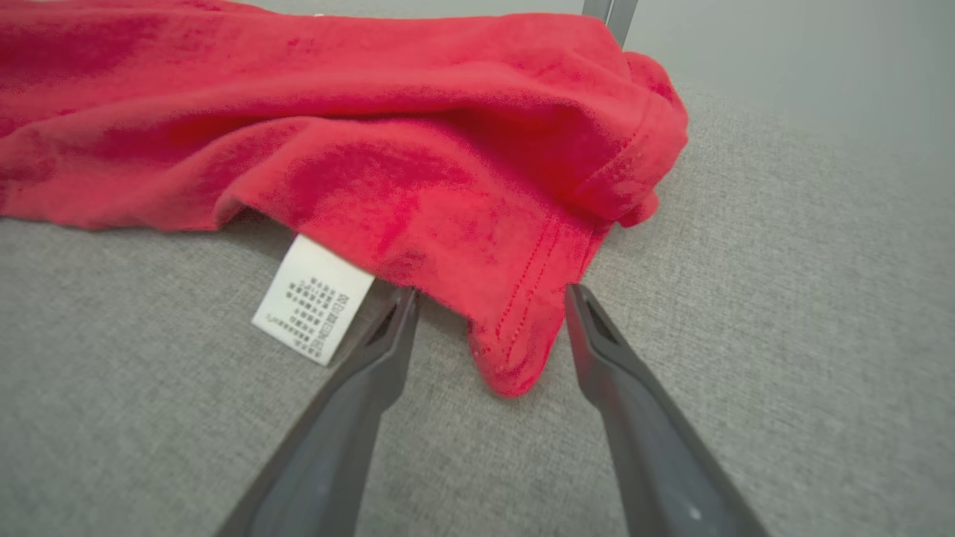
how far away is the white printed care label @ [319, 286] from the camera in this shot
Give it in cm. Estimated at 10.7cm.
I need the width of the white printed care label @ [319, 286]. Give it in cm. Just about 2.6cm.
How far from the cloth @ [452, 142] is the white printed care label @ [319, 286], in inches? Just about 2.4in.
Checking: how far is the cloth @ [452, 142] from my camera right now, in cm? Estimated at 12.2cm.
